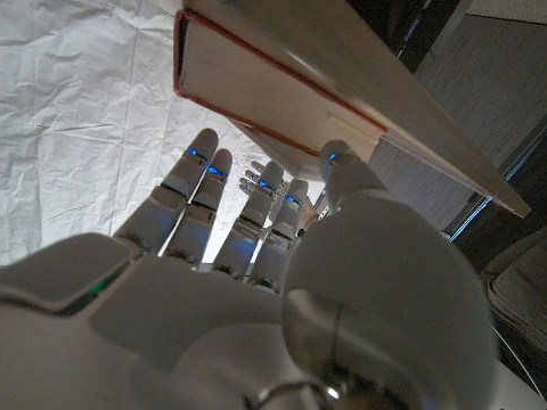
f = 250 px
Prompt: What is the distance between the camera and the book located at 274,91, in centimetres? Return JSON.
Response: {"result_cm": 16.0}

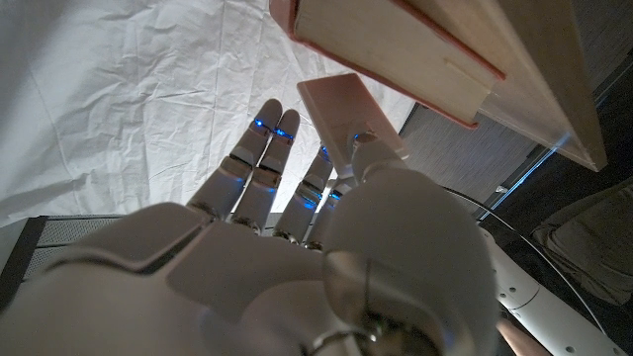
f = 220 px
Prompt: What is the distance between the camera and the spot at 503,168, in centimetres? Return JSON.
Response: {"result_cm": 167.6}

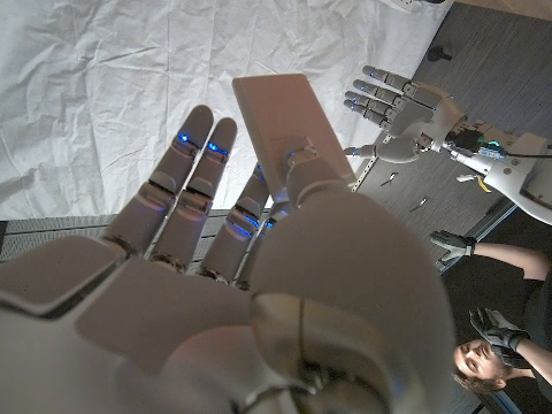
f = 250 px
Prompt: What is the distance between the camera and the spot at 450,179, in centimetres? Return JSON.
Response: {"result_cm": 195.3}

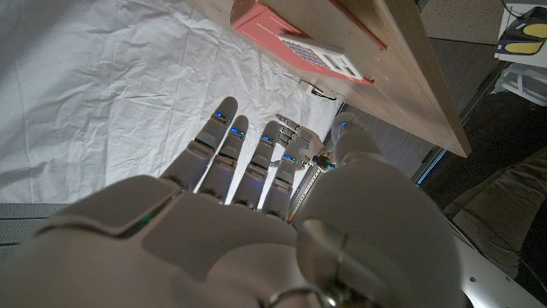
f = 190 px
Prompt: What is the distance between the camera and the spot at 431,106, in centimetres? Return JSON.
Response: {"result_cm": 33.7}

